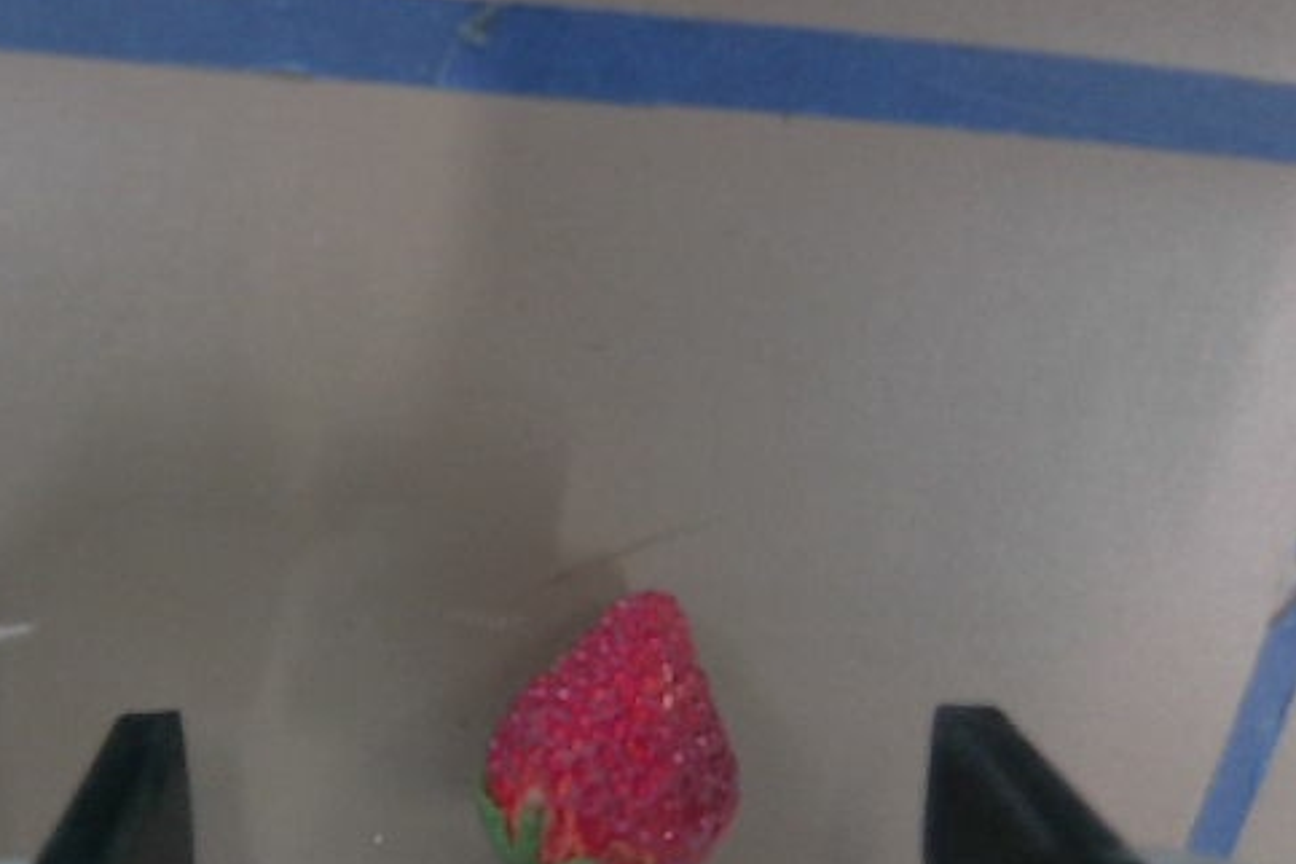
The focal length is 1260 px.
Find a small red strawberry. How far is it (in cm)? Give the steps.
Pixel: (613, 779)
Opposite edges: (541, 677), (706, 854)
Apparent span = sqrt((706 - 541)^2 + (854 - 677)^2) = 242 px
Real span: about 2.9 cm
Distance from the camera = focal length * real span / apparent span = 1260 * 2.9 / 242 = 15.1 cm
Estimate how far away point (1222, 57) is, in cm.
15.6
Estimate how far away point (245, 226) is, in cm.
14.0
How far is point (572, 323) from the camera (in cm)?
15.1
